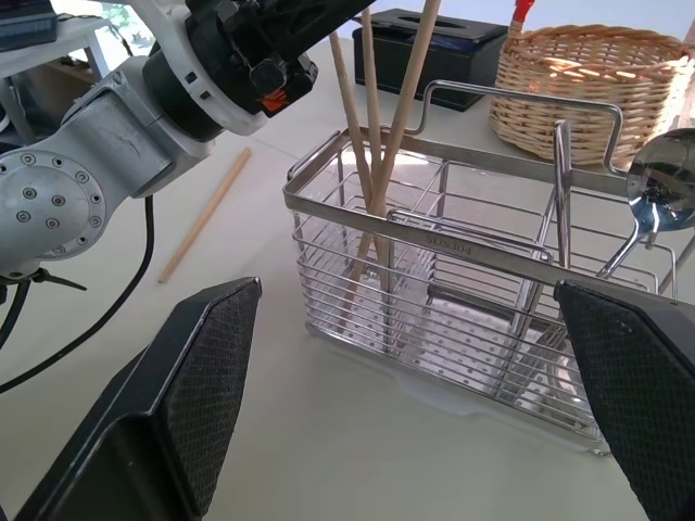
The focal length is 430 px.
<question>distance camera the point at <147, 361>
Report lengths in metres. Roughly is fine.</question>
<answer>The camera is 0.06 m from the point at <147, 361>.</answer>
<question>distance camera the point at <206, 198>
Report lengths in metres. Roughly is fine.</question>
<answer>The camera is 0.47 m from the point at <206, 198>.</answer>
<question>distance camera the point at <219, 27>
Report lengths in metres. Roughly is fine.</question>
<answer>The camera is 0.17 m from the point at <219, 27>.</answer>
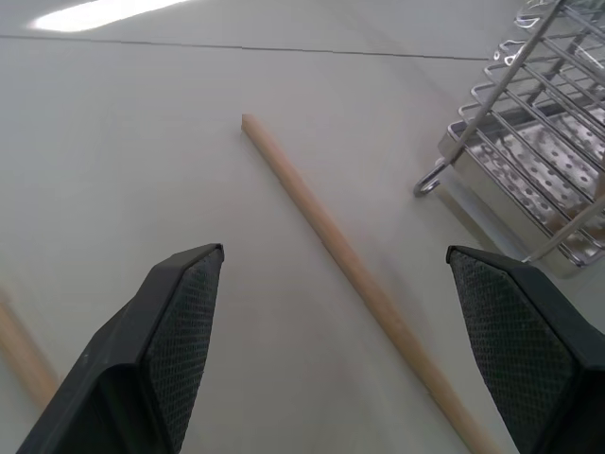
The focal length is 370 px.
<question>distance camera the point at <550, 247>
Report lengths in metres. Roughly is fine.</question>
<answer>The camera is 0.15 m from the point at <550, 247>.</answer>
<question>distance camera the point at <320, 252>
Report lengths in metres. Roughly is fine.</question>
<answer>The camera is 0.14 m from the point at <320, 252>.</answer>
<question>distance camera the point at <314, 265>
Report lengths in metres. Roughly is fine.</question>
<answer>The camera is 0.14 m from the point at <314, 265>.</answer>
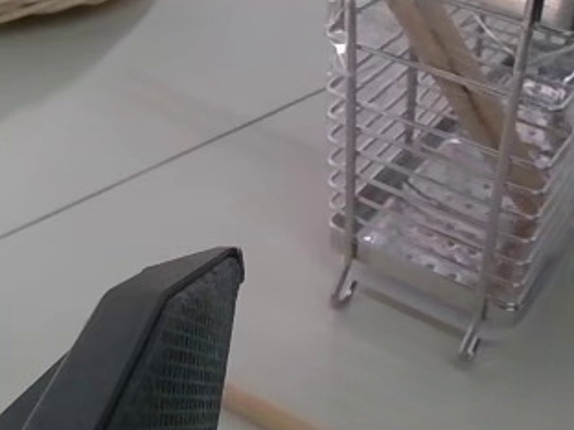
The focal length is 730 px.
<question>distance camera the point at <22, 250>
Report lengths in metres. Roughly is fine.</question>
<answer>The camera is 0.31 m from the point at <22, 250>.</answer>
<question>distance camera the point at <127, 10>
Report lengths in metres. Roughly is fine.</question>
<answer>The camera is 0.49 m from the point at <127, 10>.</answer>
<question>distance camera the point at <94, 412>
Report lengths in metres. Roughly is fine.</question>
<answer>The camera is 0.06 m from the point at <94, 412>.</answer>
